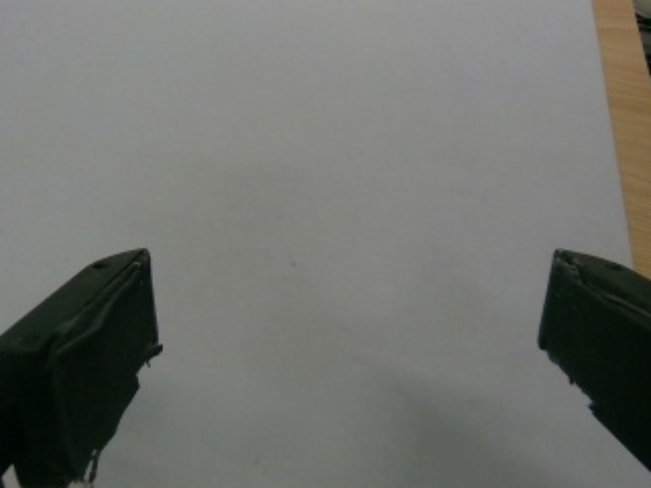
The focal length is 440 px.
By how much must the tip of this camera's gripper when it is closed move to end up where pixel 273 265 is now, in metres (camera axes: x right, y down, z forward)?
(-0.022, 0.001, 0.040)

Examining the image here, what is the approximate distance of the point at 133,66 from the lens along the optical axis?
20.2cm

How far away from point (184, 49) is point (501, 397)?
201 mm

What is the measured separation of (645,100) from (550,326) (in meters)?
0.228

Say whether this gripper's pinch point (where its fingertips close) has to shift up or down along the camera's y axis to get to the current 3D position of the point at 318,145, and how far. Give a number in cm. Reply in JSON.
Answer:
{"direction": "up", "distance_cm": 4.8}

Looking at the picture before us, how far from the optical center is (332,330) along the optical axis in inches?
5.62

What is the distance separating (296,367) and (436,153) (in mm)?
109

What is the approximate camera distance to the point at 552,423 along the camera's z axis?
0.135m

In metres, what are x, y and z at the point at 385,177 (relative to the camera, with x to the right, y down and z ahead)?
(0.024, -0.027, 0.180)

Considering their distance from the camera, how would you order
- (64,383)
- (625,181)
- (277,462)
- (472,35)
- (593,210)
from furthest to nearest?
(472,35), (625,181), (593,210), (277,462), (64,383)

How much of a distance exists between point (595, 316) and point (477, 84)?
169 mm

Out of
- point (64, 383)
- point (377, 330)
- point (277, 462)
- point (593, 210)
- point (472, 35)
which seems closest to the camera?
point (64, 383)

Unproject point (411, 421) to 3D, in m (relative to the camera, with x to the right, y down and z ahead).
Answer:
(0.025, 0.052, 0.130)

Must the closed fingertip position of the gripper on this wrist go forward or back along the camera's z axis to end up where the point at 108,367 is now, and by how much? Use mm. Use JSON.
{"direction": "back", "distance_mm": 40}

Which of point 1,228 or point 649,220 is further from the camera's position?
point 649,220

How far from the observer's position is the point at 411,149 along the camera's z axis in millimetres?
190

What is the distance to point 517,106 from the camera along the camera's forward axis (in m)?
0.212

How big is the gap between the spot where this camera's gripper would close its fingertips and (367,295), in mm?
41

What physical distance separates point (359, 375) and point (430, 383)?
22mm

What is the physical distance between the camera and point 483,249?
16.6cm

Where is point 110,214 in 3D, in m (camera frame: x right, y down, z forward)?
(-0.078, -0.011, 0.157)

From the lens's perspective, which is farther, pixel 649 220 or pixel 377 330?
pixel 649 220

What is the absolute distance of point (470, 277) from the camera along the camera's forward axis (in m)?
0.159

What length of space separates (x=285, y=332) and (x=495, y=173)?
0.112 metres

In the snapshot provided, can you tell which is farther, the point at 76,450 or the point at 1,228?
the point at 1,228

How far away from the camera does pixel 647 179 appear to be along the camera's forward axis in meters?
0.213

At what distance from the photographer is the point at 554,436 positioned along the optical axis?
0.436 ft
